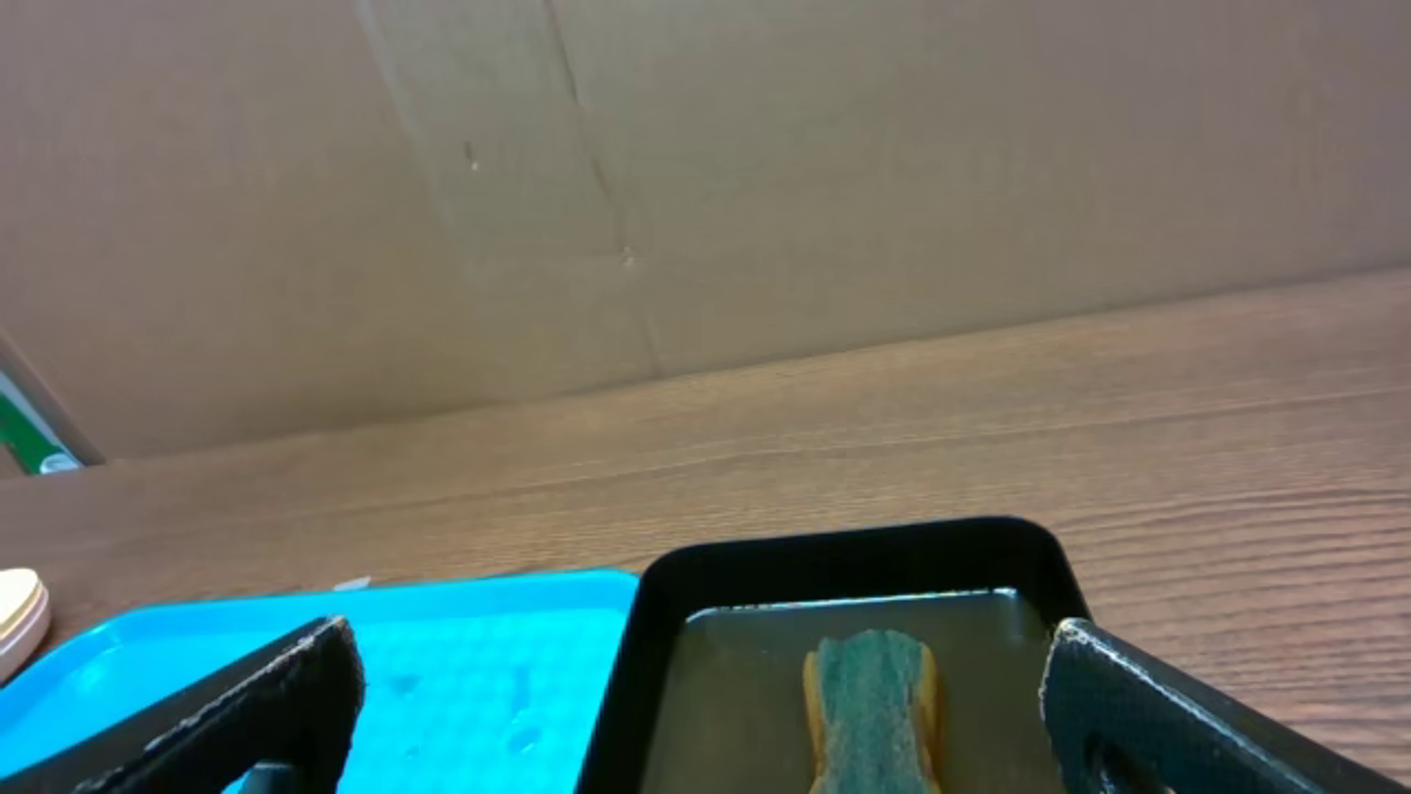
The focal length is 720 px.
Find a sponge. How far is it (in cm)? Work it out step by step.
Position in the image: (880, 702)
Edge pixels: (811, 715), (936, 710)
Size in the image = sqrt((936 - 811)^2 + (715 - 710)^2) = 125 px
True size ≈ 4.6 cm
Distance = focal length * true size / size in the image = 720 * 4.6 / 125 = 26.5 cm
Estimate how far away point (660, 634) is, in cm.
34.2
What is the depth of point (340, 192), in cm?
62.5
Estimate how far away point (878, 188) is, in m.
0.555
